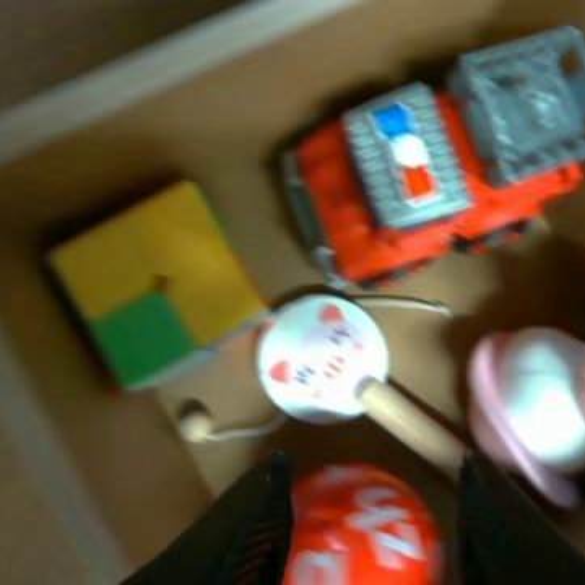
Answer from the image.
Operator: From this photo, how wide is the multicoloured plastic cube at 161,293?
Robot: Roughly 4.6 centimetres.
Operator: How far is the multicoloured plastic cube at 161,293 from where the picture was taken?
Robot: That's 15.1 centimetres.
